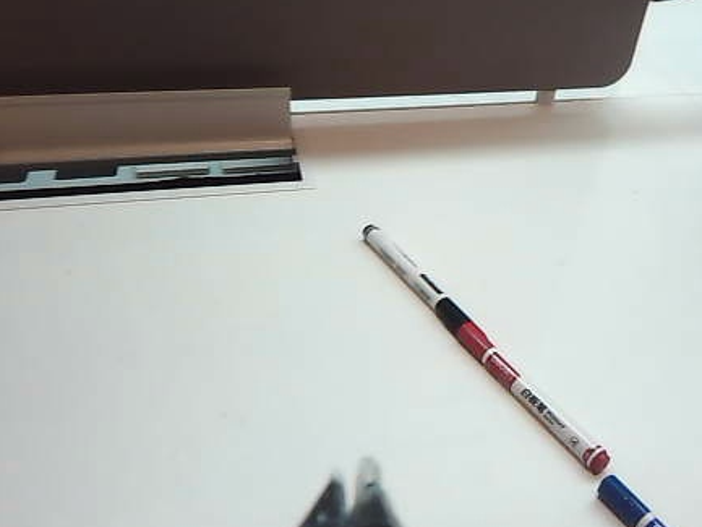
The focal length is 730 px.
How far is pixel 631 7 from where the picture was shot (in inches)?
31.68

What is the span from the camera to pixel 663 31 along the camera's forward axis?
110.0 cm

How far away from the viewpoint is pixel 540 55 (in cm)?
83.1

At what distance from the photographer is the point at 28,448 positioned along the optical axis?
1.614 feet

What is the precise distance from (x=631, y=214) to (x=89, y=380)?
0.503m

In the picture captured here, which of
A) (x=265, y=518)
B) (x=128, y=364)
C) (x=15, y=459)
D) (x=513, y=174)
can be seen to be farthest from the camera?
(x=513, y=174)

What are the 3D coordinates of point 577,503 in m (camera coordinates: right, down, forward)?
(0.142, 0.150, 0.460)

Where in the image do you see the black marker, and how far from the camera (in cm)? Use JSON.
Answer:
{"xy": [410, 269], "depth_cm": 61.6}

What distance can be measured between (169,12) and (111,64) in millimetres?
82

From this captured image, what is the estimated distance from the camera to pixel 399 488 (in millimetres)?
469

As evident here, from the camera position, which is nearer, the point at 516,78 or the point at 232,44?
the point at 232,44

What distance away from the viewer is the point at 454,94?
84.8 centimetres

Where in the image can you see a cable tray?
(117, 174)

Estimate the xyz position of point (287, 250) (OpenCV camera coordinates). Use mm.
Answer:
(-55, -12, 652)

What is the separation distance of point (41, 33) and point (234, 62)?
18.0 cm

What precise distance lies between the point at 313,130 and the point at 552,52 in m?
0.293

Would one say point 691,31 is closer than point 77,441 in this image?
No

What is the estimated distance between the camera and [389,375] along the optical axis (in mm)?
541

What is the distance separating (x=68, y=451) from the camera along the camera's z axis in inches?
19.34
